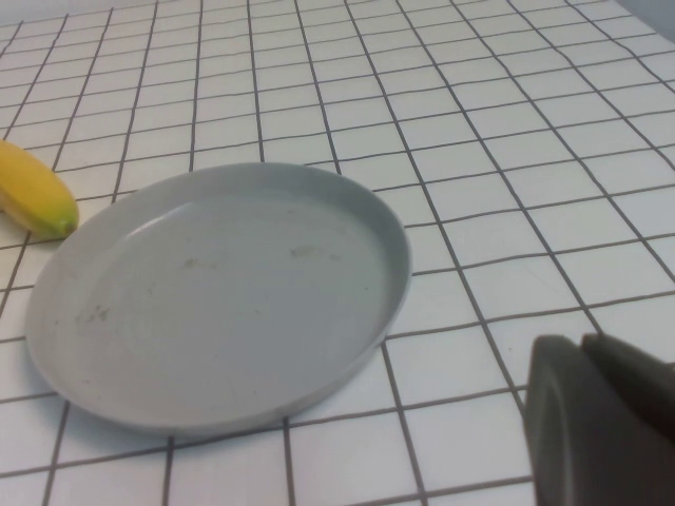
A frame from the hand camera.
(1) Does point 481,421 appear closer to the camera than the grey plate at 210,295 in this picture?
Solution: Yes.
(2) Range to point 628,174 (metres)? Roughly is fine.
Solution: 0.39 metres.
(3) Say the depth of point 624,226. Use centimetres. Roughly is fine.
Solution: 36 centimetres.
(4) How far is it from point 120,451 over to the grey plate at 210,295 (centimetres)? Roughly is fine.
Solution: 9 centimetres.
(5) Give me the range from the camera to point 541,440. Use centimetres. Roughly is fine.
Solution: 8 centimetres.
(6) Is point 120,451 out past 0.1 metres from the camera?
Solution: Yes.
